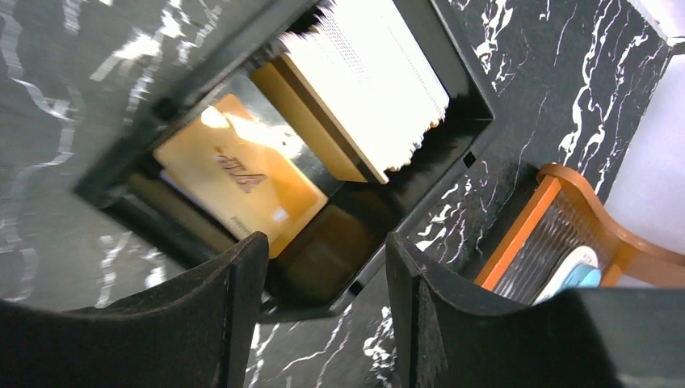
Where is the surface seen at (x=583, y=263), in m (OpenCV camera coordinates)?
(0.246, 0.068, 0.355)

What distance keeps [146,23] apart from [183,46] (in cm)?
1.9

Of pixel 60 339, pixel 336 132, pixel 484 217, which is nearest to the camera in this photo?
pixel 60 339

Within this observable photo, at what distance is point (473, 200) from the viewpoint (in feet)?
0.98

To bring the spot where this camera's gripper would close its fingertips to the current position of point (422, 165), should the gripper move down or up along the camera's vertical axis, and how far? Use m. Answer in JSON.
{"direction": "up", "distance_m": 0.036}

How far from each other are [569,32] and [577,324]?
0.36 metres

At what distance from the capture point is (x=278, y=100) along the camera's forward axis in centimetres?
19.9

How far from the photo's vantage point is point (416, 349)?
9.2cm

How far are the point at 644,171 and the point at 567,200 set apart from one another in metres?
0.15

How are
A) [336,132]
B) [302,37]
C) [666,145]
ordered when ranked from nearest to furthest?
[302,37]
[336,132]
[666,145]

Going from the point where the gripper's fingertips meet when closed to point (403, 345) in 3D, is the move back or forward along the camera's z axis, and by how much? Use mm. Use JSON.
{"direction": "back", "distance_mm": 37}

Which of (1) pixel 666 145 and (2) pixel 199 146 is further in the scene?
(1) pixel 666 145

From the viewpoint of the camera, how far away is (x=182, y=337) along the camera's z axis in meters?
0.07

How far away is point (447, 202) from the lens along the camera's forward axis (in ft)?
0.95

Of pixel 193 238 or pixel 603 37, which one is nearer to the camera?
pixel 193 238

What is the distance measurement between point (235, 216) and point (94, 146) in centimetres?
8.0

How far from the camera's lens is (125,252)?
0.20 m

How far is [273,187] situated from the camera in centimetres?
21.6

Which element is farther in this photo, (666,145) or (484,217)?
(666,145)

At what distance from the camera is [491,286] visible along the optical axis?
29.8 cm

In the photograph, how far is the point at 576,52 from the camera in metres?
0.31

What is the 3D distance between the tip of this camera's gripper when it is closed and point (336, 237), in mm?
54

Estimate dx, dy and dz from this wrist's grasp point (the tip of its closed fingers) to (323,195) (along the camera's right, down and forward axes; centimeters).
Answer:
(-0.5, -1.9, 8.4)

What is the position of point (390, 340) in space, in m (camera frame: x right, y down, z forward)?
(0.040, 0.121, 0.296)

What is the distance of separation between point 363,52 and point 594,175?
327 mm

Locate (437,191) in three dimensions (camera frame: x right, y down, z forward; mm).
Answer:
(49, -3, 181)

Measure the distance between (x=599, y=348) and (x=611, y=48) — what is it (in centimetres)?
41.3
